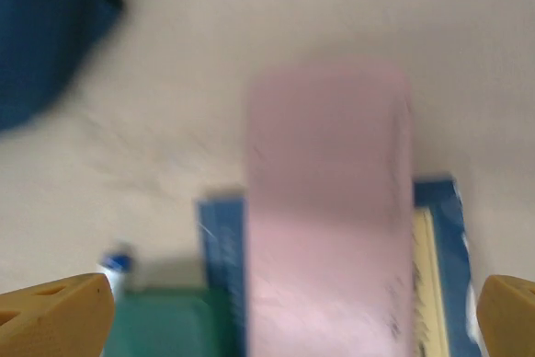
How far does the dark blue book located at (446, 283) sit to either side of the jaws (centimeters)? right 6.6
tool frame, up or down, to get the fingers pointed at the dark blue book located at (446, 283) down
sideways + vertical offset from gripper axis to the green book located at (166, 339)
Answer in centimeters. left 6.6; down 8.4
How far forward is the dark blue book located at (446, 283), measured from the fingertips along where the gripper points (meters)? 0.051
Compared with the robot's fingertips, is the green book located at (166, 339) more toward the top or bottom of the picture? bottom
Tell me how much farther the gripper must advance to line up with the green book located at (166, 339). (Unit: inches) 2.1
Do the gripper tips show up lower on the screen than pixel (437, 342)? no
